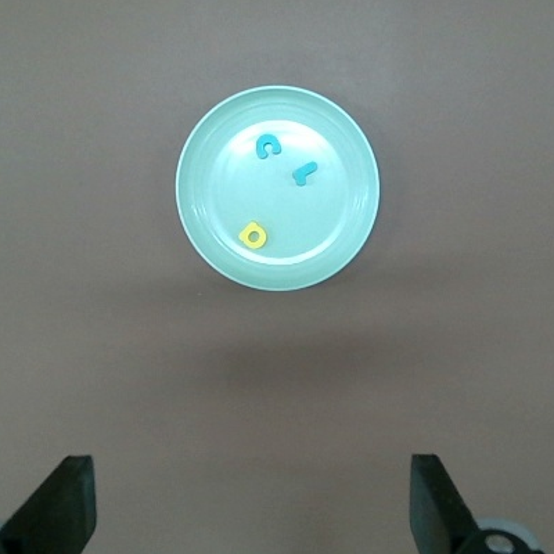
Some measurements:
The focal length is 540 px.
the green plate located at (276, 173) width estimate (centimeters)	20
